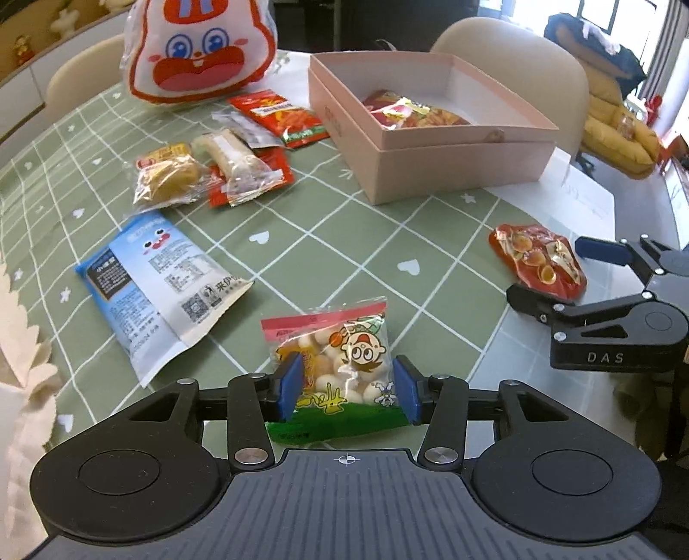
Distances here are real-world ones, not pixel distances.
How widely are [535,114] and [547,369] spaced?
0.824 ft

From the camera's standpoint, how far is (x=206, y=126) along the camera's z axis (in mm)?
323

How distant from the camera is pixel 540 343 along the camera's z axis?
187mm

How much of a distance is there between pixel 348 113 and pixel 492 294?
0.591ft

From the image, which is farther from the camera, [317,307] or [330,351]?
[317,307]

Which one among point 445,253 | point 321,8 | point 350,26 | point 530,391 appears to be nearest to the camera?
point 530,391

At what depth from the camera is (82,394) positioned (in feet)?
0.499

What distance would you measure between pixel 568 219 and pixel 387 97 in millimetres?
242

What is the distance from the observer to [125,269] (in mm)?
190

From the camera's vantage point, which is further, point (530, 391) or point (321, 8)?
point (321, 8)

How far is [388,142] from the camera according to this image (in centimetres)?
20.1

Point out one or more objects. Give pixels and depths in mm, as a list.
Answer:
- bench [327, 241]: 226 mm
- puff-ball snack bag [339, 370]: 142 mm

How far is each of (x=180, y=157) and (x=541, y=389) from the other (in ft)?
1.048

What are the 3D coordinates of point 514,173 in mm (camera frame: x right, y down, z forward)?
(163, -107, 266)

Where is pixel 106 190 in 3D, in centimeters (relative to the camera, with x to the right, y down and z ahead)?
(-25.6, -10.1, 26.4)

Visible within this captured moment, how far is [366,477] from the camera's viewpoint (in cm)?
5.4

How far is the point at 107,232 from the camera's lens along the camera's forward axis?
0.229 metres

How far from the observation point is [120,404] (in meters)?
0.152
